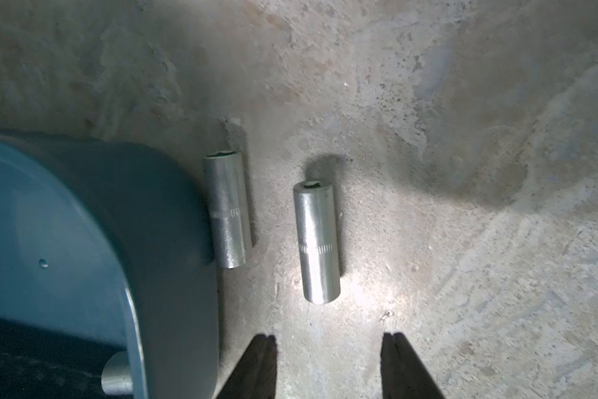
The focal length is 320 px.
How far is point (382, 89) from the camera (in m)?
0.128
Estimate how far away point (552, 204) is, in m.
0.124
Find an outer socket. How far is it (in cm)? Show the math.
Location: (313, 192)
Endpoints: (298, 243), (337, 239)
Size in pixels = √((337 − 298)² + (243 − 239)²) = 39 px
Actual size ≈ 1.6 cm
Depth = focal length × actual size ÷ size in pixels = 320 × 1.6 ÷ 39 = 13.1 cm
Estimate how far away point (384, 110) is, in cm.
12.9
